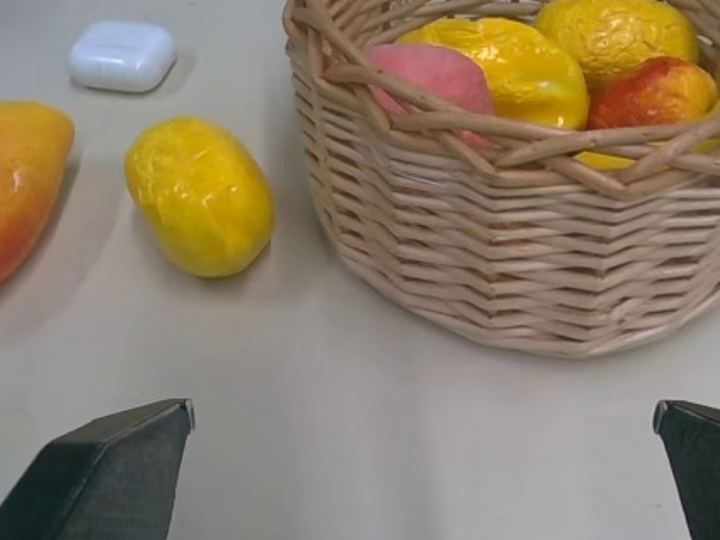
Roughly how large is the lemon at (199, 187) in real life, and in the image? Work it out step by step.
Actual size ≈ 6.7 cm
Edges: (162, 122), (244, 266)
Size in the image = √((244 - 162)² + (266 - 122)²) = 166 px
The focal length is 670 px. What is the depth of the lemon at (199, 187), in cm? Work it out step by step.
Distance from the camera = focal length × actual size / size in the image = 670 × 6.7 / 166 = 27.0 cm
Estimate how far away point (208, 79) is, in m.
0.360
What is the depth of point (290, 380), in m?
0.248
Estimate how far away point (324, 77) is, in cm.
20.7
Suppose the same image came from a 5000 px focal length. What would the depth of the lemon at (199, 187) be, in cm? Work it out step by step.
Distance from the camera = focal length × actual size / size in the image = 5000 × 6.7 / 166 = 201.8 cm
